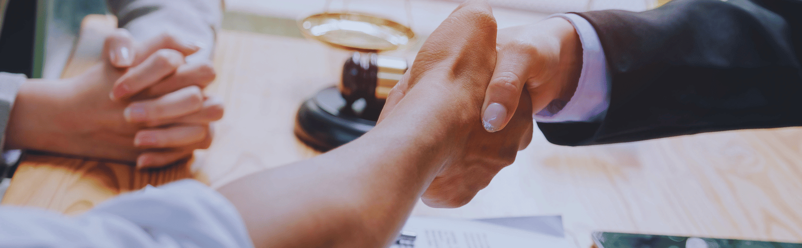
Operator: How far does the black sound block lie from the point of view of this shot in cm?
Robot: 46.5 cm
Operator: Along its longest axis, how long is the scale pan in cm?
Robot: 13.2 cm
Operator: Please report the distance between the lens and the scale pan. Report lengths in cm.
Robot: 60.3 cm
